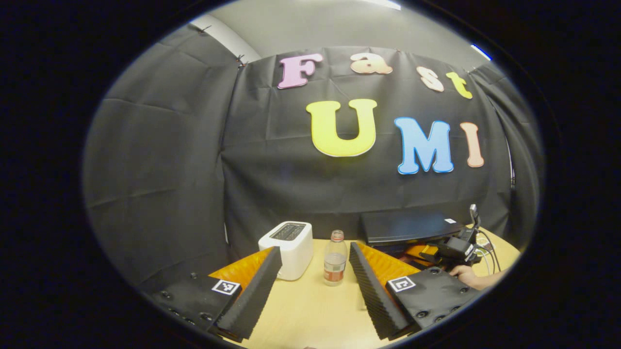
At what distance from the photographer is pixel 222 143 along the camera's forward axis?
792 millimetres

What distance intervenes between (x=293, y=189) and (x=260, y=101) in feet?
2.01

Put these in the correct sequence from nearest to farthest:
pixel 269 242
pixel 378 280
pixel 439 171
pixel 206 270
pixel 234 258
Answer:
pixel 378 280 < pixel 269 242 < pixel 206 270 < pixel 439 171 < pixel 234 258

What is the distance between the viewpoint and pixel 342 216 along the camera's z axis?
2.362 feet

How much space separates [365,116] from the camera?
677 millimetres

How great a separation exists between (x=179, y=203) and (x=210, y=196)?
181 millimetres

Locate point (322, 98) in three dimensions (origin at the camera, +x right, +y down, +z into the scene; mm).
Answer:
(64, -478, 717)

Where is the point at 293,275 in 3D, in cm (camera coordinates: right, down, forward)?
(-5.6, 35.7, 40.7)

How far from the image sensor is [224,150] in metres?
0.79

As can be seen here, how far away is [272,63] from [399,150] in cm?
104.4

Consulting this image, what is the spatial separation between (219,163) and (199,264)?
62.3 centimetres

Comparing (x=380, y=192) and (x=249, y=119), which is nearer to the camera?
(x=380, y=192)

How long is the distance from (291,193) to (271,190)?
10.7 centimetres

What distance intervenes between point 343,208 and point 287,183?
0.30 m

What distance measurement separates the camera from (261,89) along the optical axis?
78.2 centimetres

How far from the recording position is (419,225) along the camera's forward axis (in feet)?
1.28

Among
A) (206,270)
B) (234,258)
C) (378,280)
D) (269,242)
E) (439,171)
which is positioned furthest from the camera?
(234,258)

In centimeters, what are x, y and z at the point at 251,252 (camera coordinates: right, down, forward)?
(-36.8, 52.6, 81.4)

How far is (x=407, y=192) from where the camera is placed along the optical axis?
657 mm

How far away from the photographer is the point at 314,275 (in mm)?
453

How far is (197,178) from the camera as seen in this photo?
594 mm

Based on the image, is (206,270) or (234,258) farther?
(234,258)

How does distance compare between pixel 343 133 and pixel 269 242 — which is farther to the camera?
pixel 343 133
